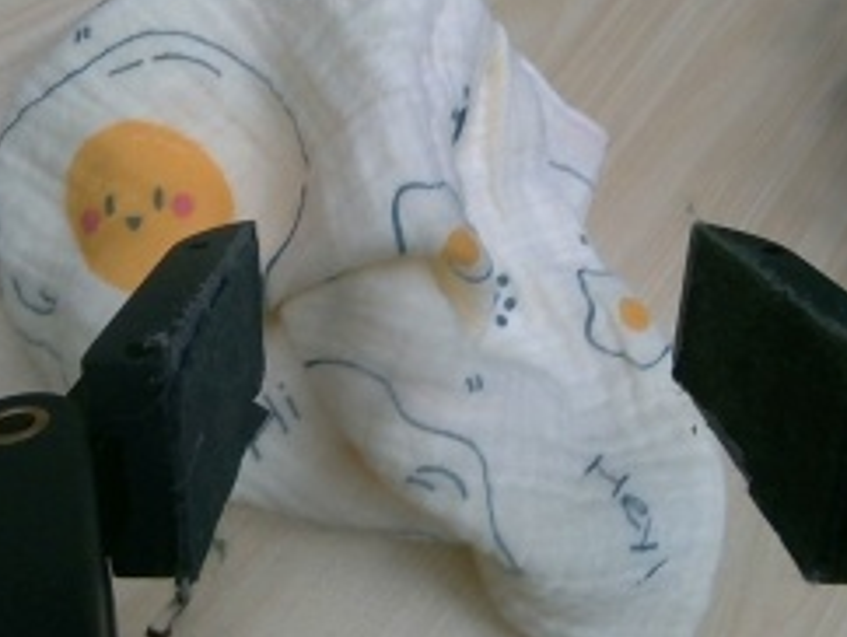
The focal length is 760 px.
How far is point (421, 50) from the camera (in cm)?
15.1
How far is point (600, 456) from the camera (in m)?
0.170
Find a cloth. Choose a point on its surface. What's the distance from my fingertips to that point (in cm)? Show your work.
Where the fingertips would meet: pixel (471, 281), depth ≈ 11.4 cm
Cloth: pixel (295, 89), depth ≈ 15.4 cm
Forward = object depth − fingertip depth = 15.4 − 11.4 = 4.0 cm
Right of the fingertips ≈ -3.2 cm
Down from the fingertips ≈ -3.6 cm
Straight-line distance = √(forward² + right² + down²) = √(4.0² + (-3.2)² + (-3.6)²) = 6.3 cm
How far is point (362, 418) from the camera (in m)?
0.140
